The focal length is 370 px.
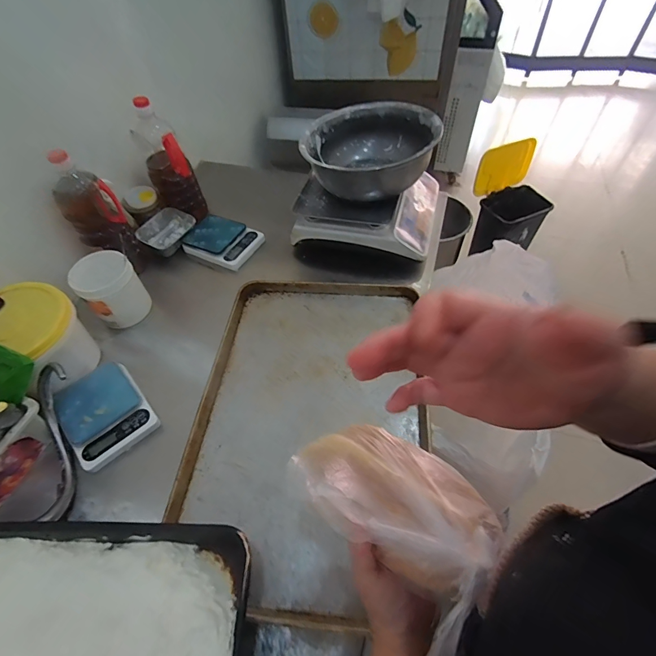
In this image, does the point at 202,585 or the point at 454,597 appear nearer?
the point at 454,597

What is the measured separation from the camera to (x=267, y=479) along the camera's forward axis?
62.4 cm

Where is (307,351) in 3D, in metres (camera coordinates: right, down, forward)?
(-0.042, 0.050, 0.770)

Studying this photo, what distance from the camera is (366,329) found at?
30.95 inches

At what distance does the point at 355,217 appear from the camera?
0.855 m

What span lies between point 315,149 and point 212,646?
3.091ft

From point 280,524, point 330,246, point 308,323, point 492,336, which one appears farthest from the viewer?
point 330,246

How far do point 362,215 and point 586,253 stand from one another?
189.1 centimetres

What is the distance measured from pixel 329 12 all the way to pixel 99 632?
69.57 inches

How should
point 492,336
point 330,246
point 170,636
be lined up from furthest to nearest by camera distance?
point 330,246 > point 170,636 > point 492,336

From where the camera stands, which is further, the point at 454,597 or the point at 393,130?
the point at 393,130

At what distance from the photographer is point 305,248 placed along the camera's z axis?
0.938 metres

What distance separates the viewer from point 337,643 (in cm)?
48.1

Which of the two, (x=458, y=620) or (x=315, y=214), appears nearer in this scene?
(x=458, y=620)

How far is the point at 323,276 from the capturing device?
0.966 m

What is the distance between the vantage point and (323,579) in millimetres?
523

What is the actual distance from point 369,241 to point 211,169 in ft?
2.013

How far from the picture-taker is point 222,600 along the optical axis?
0.407m

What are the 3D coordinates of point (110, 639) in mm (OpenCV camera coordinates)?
(-227, 325, 387)

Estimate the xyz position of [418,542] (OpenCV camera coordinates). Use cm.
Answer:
(7.2, 17.1, 29.6)

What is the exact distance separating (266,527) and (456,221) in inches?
74.73

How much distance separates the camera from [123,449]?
0.650 metres

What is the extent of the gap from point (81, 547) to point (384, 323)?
605 mm
